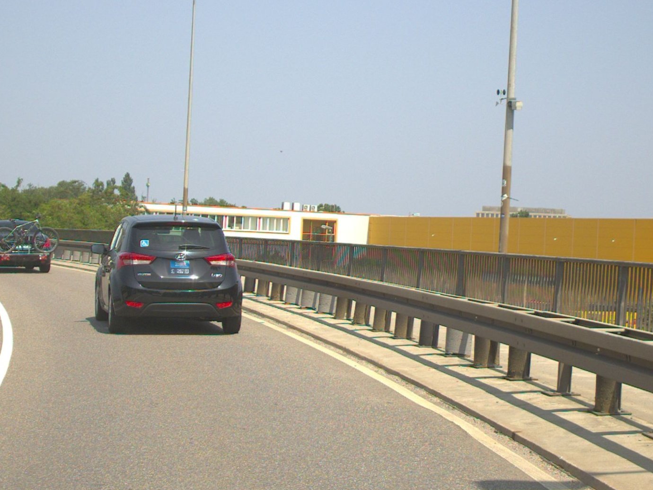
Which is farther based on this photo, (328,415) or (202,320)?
(202,320)

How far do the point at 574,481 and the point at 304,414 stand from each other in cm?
353

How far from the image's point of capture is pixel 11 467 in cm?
966

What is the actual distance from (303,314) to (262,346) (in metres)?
5.25

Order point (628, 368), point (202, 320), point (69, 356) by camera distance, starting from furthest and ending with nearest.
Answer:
point (202, 320)
point (69, 356)
point (628, 368)

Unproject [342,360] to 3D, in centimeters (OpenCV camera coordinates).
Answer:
(18, 125, 1772)

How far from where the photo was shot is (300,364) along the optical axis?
56.0 ft

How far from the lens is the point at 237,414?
12428 millimetres

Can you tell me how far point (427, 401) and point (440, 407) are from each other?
1.71 feet

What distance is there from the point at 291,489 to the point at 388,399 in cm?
472

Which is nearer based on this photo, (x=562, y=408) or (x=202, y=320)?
(x=562, y=408)

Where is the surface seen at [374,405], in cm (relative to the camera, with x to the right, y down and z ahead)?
(39, 130, 1326)

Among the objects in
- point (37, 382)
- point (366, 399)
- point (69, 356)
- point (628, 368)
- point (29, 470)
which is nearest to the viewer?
point (29, 470)

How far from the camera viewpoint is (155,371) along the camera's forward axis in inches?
633

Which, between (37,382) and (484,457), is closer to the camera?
(484,457)

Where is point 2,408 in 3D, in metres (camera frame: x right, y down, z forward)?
(-2.54, 1.27, 12.67)

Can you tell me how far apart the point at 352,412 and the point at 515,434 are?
5.93ft

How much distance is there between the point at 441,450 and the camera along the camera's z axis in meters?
10.7

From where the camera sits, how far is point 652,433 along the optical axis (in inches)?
420

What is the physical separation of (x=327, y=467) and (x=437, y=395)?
4211 millimetres

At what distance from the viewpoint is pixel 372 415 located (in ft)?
41.3

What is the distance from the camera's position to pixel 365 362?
17.2 meters

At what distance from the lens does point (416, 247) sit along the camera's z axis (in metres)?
30.9
